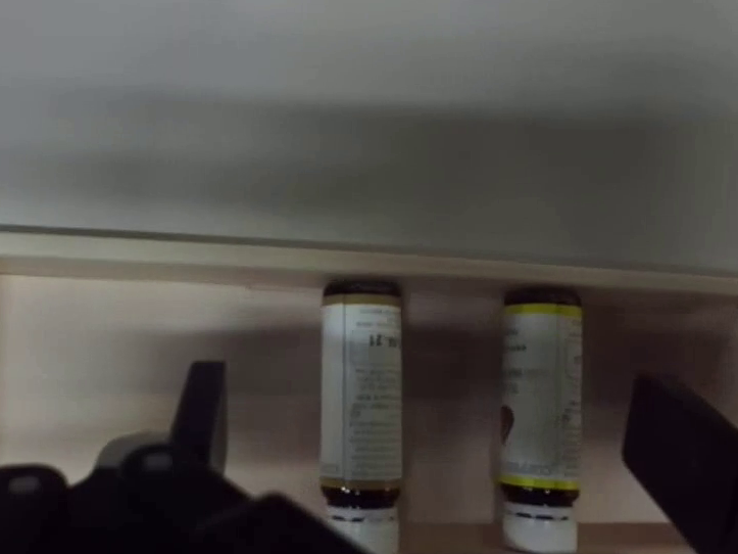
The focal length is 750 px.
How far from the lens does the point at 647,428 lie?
0.158 metres

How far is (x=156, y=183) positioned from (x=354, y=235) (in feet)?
0.217

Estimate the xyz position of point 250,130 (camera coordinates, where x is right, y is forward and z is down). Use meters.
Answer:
(-0.039, 0.244, -0.048)

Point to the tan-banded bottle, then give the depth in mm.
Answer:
(361, 397), 215 mm

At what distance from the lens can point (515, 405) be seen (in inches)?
9.32

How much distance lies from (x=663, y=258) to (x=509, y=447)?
0.101 metres

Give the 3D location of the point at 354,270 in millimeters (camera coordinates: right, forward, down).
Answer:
(-5, 221, -2)

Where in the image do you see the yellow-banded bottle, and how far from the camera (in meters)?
(542, 409), 0.233 meters

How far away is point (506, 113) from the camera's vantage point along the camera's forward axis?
277 mm

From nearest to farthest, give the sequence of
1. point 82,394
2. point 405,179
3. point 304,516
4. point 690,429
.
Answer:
point 304,516, point 690,429, point 82,394, point 405,179

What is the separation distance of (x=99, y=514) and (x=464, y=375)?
0.160m

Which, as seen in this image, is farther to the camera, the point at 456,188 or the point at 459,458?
the point at 456,188

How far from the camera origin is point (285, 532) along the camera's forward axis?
0.296 ft

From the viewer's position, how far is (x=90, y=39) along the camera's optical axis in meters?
0.233

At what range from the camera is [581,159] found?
0.929 feet

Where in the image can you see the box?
(143, 250)

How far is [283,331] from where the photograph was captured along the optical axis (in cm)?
23.3

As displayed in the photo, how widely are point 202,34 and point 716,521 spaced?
0.200m

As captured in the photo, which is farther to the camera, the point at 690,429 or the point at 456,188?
the point at 456,188

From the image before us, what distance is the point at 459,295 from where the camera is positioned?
252 millimetres
